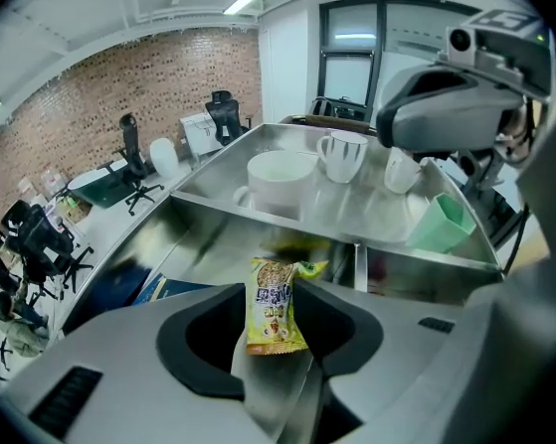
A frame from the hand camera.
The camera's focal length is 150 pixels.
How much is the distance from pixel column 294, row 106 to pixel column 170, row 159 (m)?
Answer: 2.391 meters
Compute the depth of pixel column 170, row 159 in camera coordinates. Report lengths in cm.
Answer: 198.5 centimeters
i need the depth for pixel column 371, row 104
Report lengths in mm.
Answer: 1599 millimeters
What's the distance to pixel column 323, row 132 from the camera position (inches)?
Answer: 13.6 inches
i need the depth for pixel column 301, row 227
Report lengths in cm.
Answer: 14.2 centimeters
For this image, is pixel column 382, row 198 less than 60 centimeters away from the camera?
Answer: yes
